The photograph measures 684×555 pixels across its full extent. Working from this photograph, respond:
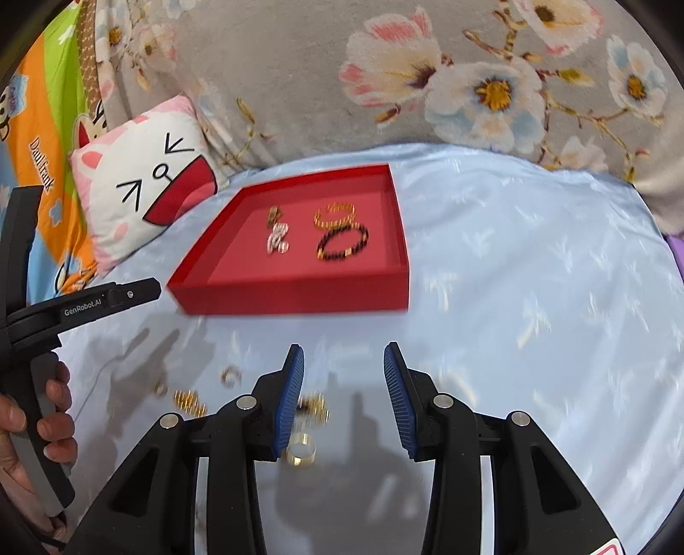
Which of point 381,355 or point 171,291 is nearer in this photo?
point 381,355

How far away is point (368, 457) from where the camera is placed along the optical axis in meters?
0.143

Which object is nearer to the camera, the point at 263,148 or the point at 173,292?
the point at 173,292

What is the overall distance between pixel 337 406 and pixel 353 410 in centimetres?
1.1

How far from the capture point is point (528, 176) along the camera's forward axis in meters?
0.329

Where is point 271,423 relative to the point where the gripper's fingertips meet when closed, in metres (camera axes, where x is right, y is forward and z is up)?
(-0.023, -0.059, -0.005)

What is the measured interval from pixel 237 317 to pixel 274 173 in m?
0.364

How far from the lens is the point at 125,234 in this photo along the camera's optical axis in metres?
0.395

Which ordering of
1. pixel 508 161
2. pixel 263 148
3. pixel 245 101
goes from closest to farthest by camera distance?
1. pixel 508 161
2. pixel 245 101
3. pixel 263 148

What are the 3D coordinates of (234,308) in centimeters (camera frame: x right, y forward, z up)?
(-10.7, 24.3, -2.1)

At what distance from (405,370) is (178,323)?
268 millimetres

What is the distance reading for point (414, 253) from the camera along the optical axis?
0.913 feet

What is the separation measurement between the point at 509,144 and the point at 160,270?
0.640m

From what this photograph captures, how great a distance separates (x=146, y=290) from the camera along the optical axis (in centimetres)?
16.6

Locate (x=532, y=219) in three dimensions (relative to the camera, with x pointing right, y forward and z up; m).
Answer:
(0.244, 0.271, 0.087)

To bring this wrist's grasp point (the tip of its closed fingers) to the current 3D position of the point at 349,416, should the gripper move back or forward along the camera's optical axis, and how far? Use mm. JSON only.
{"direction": "forward", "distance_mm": 37}

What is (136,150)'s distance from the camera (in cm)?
37.1

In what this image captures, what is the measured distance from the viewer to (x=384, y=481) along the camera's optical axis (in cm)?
12.9

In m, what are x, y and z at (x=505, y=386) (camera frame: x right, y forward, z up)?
(0.118, 0.157, -0.072)

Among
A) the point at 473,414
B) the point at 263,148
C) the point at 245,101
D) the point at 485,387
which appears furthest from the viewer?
the point at 263,148

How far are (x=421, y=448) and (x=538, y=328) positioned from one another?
0.619 ft

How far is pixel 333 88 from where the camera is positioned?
0.374 meters

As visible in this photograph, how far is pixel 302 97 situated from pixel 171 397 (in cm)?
50.9

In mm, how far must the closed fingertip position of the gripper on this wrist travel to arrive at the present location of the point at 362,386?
65

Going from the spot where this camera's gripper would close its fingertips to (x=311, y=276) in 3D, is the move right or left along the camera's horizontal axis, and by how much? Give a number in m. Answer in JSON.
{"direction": "left", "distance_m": 0.026}

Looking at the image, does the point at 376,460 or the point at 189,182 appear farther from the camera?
the point at 189,182

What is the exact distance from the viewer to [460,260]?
0.846 ft
